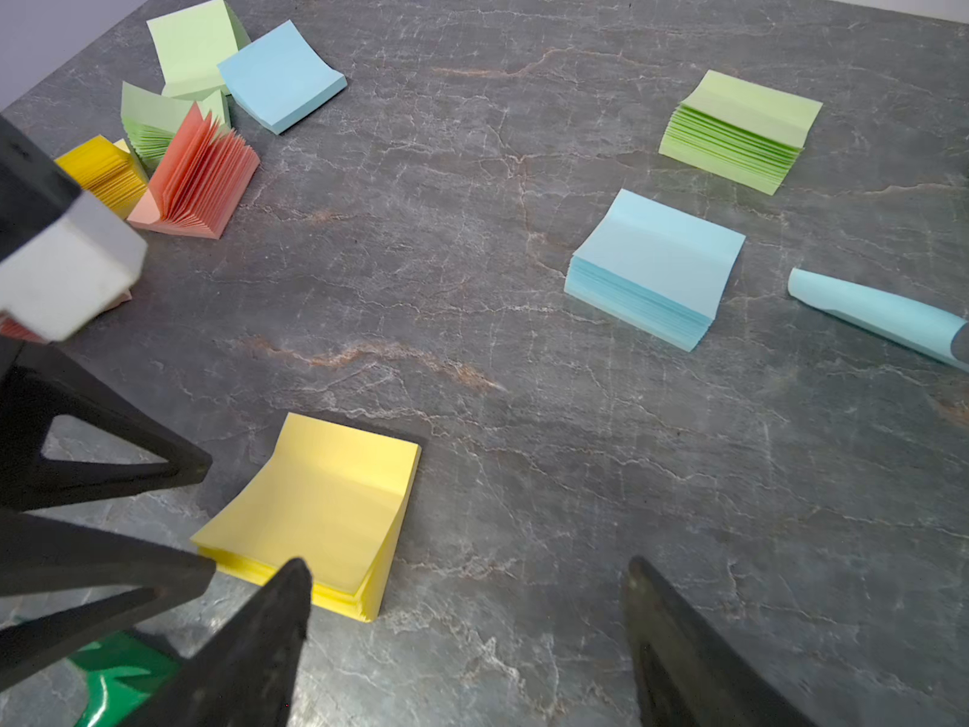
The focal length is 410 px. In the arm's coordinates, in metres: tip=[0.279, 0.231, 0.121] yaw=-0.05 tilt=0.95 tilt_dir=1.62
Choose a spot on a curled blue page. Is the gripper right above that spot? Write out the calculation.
Curled blue page: at (908, 322)
Going straight down, the gripper lands at: (493, 584)
Offset right in the image: about 0.218 m
Offset up in the image: about 0.113 m
Image right, in the arm's axes = (cos(yaw), sin(yaw)) = (cos(-0.05), sin(-0.05)) = (0.999, -0.050)
Image up, in the arm's axes = (-sin(yaw), cos(yaw)) = (0.050, 0.999)
Move = offset right * image right + offset up * image up = 0.218 * (0.999, -0.050) + 0.113 * (0.050, 0.999) = (0.223, 0.102) m
Goal = tip + move = (0.279, 0.231) + (0.223, 0.102) = (0.502, 0.333) m
Distance to move = sqrt(0.223^2 + 0.102^2) = 0.245 m
Lined up (within 0.02 m)? 0.245 >= 0.02, so no
